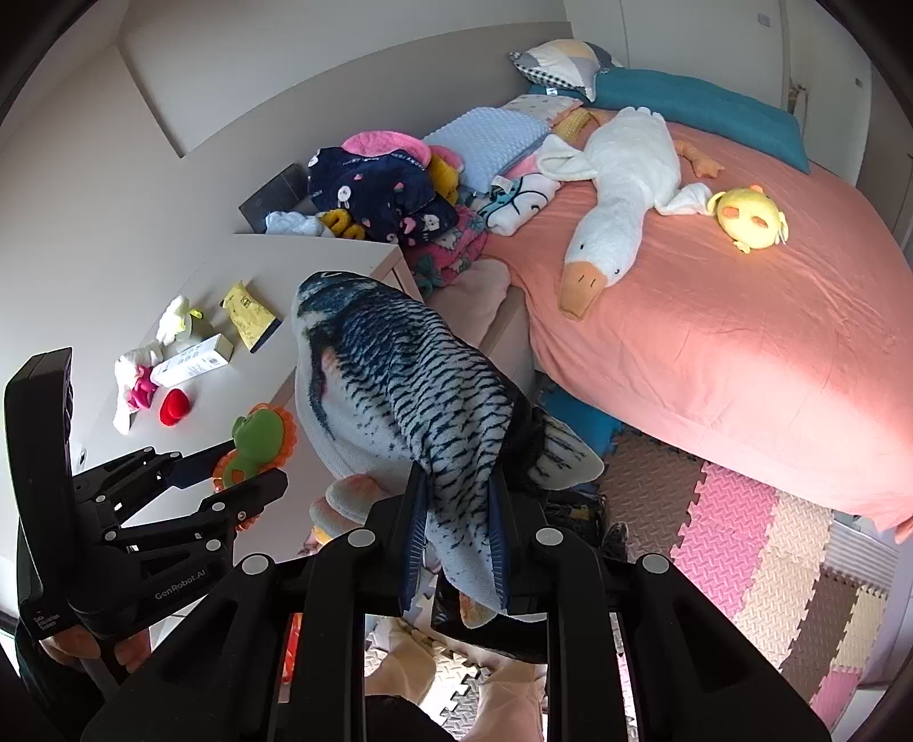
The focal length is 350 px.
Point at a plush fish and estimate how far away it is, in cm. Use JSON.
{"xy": [391, 392], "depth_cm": 12.3}
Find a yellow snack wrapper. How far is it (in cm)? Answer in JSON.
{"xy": [255, 323], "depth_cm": 34.9}
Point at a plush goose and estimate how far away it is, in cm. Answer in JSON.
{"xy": [629, 156], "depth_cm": 64.6}
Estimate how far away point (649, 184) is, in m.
0.636
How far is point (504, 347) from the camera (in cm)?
74.3
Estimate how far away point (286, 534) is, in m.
0.364
